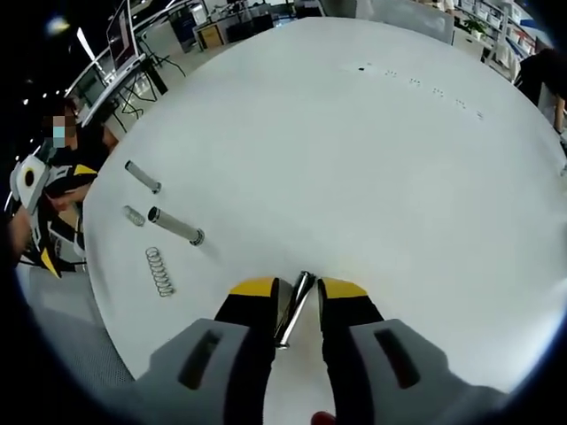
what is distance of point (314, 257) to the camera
~12.9 centimeters.

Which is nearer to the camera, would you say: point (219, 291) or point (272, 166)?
Point (219, 291).

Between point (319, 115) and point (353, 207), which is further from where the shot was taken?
Point (319, 115).

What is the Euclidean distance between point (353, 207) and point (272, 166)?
~8.4 centimeters.

